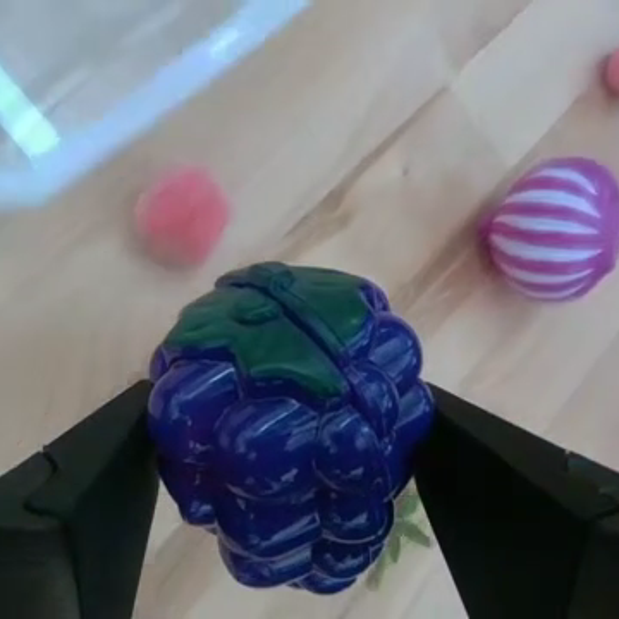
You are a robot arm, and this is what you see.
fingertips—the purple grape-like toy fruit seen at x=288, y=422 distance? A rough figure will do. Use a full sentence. Right now, the purple grape-like toy fruit seen at x=288, y=422 is 0.04 m from the gripper tips.
